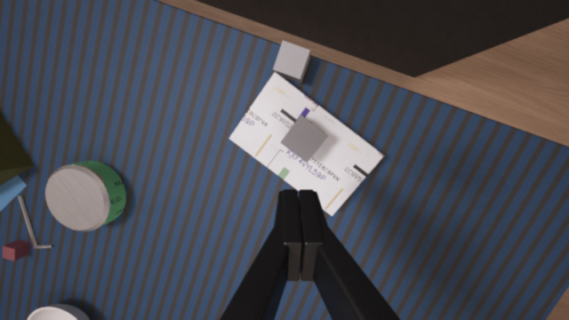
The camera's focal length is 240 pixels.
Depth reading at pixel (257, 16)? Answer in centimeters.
Around 101.0 cm
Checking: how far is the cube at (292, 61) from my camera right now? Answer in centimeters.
Around 24.5 cm
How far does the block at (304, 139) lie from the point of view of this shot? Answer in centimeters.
Around 22.1 cm
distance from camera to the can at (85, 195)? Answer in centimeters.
Around 29.0 cm
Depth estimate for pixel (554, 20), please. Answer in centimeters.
Around 44.2 cm
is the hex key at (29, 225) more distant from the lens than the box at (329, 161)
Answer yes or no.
Yes
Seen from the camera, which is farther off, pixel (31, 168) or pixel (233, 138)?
Pixel (31, 168)
